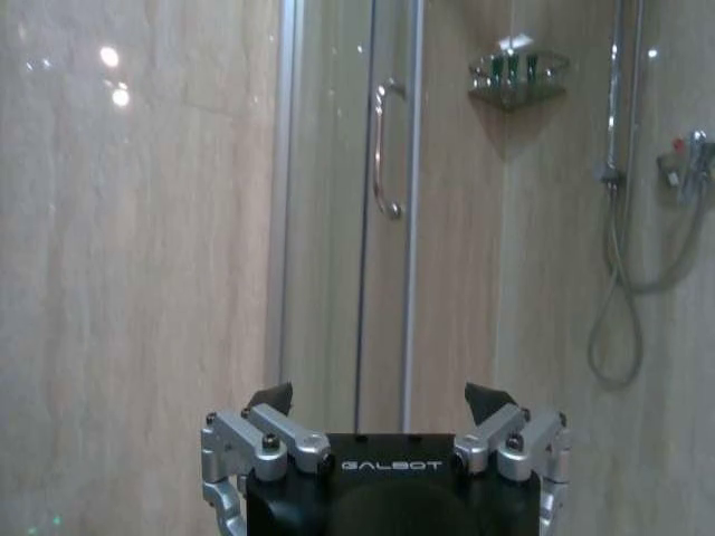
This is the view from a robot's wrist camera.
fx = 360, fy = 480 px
Work out how far the surface at (594, 396) is from the camera's viewpoint. Reply in plain English. -> The surface at (594, 396) sits 1014 millimetres from the camera.
Is the surface at (660, 201) or the surface at (62, 56) the nearer one? Reply in plain English. -> For the surface at (660, 201) versus the surface at (62, 56), closer to the camera is the surface at (62, 56).
Camera-to-surface at (553, 216) range? Reply in plain English. -> The camera depth at the surface at (553, 216) is 1152 millimetres.
Distance of the surface at (96, 113) from the lens? Reply in plain English. -> Relative to the camera, the surface at (96, 113) sits at a depth of 709 millimetres.
Say the depth of the surface at (27, 284). Reply in plain English. -> The distance from the camera to the surface at (27, 284) is 665 millimetres.
How far is the surface at (457, 296) away from the surface at (96, 113)? Reply in plain English. -> A string stretched from the surface at (457, 296) to the surface at (96, 113) would measure 1016 millimetres.
